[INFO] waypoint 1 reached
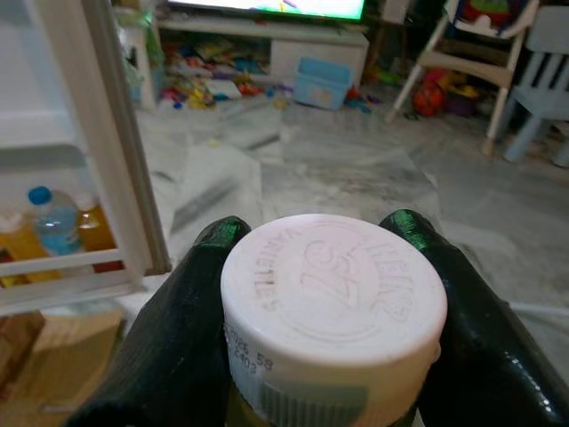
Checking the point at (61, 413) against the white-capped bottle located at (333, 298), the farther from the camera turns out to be the point at (61, 413).
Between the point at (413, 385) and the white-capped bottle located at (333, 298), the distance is two centimetres.
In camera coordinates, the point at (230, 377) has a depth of seven centimetres.
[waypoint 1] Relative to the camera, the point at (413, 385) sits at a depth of six centimetres.
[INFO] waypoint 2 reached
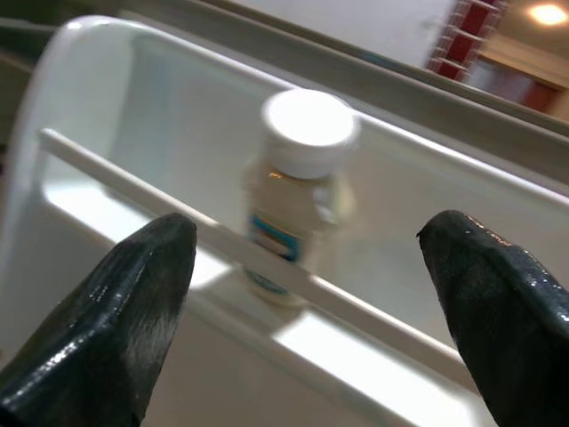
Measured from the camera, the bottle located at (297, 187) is fifteen centimetres away.
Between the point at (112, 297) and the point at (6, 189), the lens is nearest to the point at (112, 297).
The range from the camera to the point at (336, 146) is fourteen centimetres.
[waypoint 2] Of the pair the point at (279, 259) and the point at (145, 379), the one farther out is the point at (279, 259).
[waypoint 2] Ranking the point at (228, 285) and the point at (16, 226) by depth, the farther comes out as the point at (16, 226).
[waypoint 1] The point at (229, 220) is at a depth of nine centimetres.
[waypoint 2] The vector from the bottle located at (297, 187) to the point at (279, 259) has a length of four centimetres.
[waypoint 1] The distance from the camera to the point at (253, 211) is one hundred twenty-nine centimetres.
